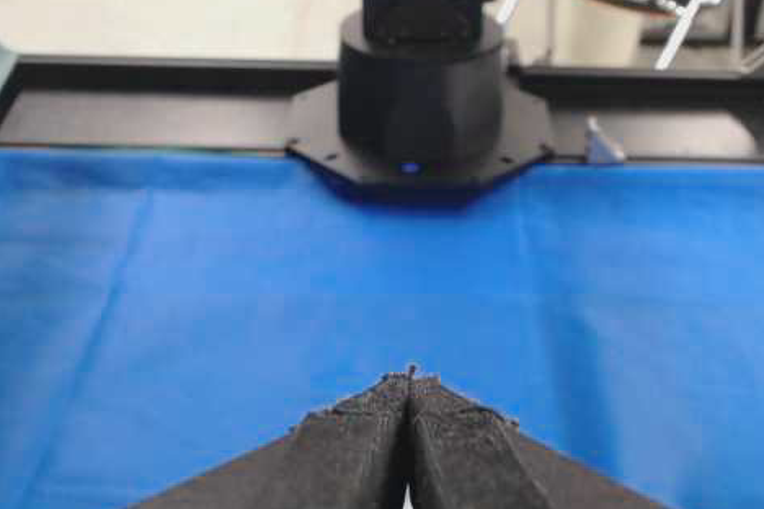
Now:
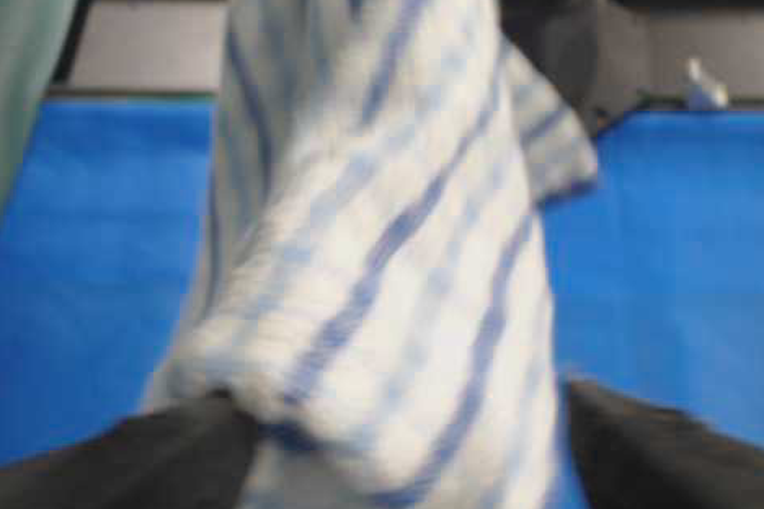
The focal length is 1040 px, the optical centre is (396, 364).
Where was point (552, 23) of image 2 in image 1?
[458, 65]
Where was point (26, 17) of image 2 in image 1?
out of view
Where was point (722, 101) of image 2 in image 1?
[620, 156]
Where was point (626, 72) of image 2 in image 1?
[529, 131]
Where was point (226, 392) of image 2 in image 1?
moved
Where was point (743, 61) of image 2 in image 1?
[638, 135]
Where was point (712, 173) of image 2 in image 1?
[614, 210]
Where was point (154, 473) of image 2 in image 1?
on the gripper
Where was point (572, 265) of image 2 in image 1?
[482, 274]
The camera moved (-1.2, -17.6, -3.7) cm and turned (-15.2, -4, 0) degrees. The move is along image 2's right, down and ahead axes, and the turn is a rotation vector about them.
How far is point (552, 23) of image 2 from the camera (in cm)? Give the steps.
Match in image 1: (458, 65)
Lens distortion: small
With the camera's turn undone = (458, 65) rotated by (15.2, 4, 0) degrees = (544, -271)
Disparity in y = -271 - 23 = -294 px
Pixels from centre = -271 - 364 = -635 px
Depth = (focal length · move down - pixels from centre · move ahead) / disparity = (1040 · (-17.6) - (-635) · (-3.7)) / (-294) = (-18304 - 2349.5) / (-294) = -20653.5 / (-294) = 70.2 cm
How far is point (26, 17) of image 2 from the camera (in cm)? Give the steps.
Match in image 1: out of view, so can't triangulate
Estimated depth ≈ 75.6 cm
